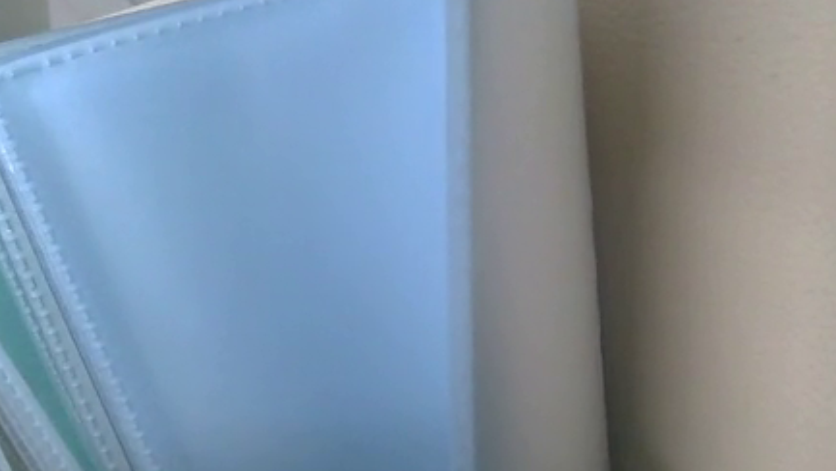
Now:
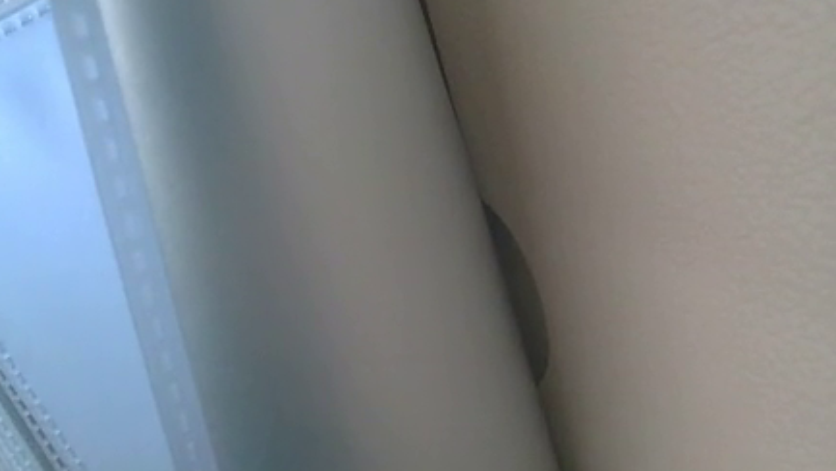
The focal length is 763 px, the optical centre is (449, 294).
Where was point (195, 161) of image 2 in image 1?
moved
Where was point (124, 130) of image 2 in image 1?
moved
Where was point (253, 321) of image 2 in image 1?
moved
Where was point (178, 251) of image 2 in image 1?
moved
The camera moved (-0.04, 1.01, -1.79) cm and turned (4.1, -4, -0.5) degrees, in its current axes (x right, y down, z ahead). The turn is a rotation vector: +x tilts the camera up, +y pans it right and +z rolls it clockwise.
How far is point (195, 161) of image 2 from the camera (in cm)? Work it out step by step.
In image 1: it moved, so can't triangulate
Estimated depth ≈ 6.5 cm
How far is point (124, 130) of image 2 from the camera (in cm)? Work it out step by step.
In image 1: it moved, so can't triangulate
Estimated depth ≈ 6.4 cm
